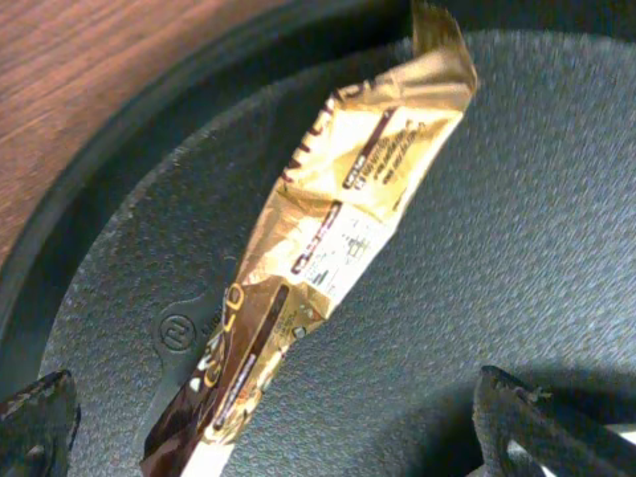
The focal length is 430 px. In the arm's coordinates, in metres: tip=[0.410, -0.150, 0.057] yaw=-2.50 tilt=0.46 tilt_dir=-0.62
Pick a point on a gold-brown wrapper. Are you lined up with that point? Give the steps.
Gold-brown wrapper: at (345, 190)
Spot straight below the gripper: (292, 352)
Gap right in the image ≈ 0.016 m
Gap up in the image ≈ 0.049 m
Image right, in the arm's axes = (cos(yaw), sin(yaw)) = (cos(-2.50), sin(-2.50)) = (-0.801, -0.598)
Image up, in the arm's axes = (-sin(yaw), cos(yaw)) = (0.598, -0.801)
Move = gap right × image right + gap up × image up = 0.016 × (-0.801, -0.598) + 0.049 × (0.598, -0.801) = (0.016, -0.049) m
New position = tip + move = (0.410, -0.150) + (0.016, -0.049) = (0.426, -0.199) m
Distance to move = √(0.016² + (-0.049)²) = 0.052 m
Lined up (within 0.02 m)? 0.052 ≥ 0.02, so no
